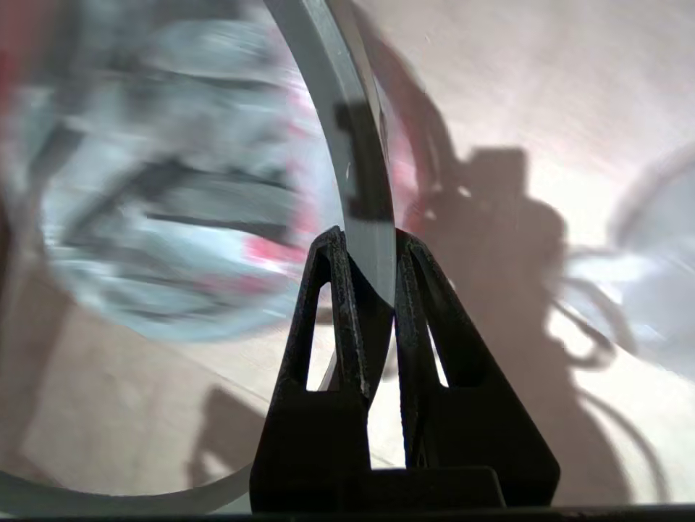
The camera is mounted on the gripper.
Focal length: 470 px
Input: What's the distance from my viewpoint to point x=52, y=426 in mm?
Output: About 686 mm.
Input: depth from camera for point x=381, y=448
Measure in mm.
Output: About 538 mm.
Input: Which is farther out, point x=47, y=477 or point x=636, y=494?
Output: Point x=47, y=477.
Input: Distance of point x=390, y=428 from the lens in mm?
Output: About 525 mm.
